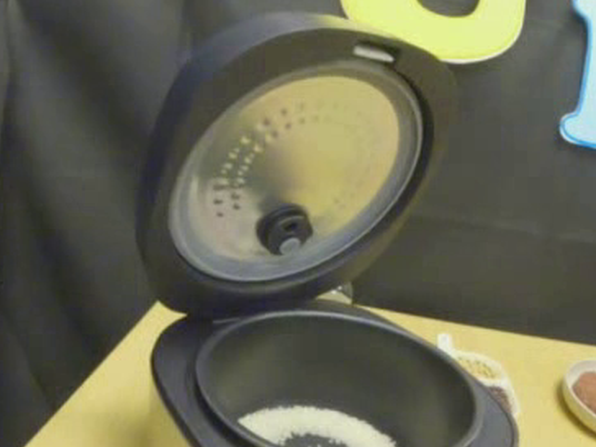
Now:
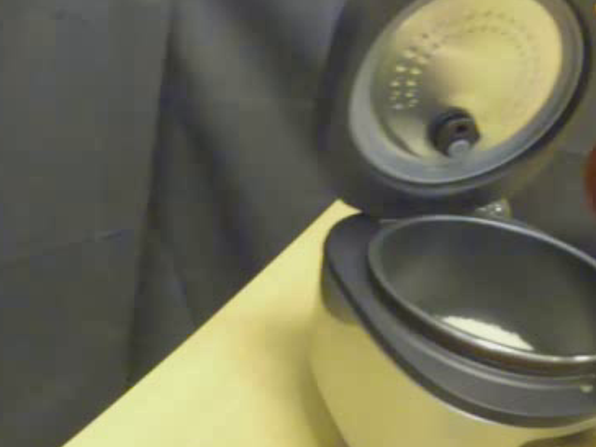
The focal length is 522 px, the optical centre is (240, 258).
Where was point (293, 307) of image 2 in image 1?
[132, 407]
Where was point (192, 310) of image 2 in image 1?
[41, 387]
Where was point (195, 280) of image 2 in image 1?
[41, 358]
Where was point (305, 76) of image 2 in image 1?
[141, 147]
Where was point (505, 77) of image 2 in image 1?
[340, 166]
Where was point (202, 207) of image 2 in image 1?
[41, 283]
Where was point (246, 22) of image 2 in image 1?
[83, 91]
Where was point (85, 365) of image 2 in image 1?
out of view
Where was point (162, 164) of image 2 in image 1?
[0, 240]
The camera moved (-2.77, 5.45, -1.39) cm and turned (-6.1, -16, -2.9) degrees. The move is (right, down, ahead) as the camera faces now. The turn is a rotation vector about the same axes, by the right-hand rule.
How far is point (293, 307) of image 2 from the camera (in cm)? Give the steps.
Match in image 1: (132, 407)
Lens distortion: too large to triangulate
Depth ≈ 60.8 cm
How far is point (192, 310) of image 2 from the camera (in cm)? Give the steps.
Match in image 1: (41, 387)
Lens distortion: too large to triangulate
Depth ≈ 121.0 cm
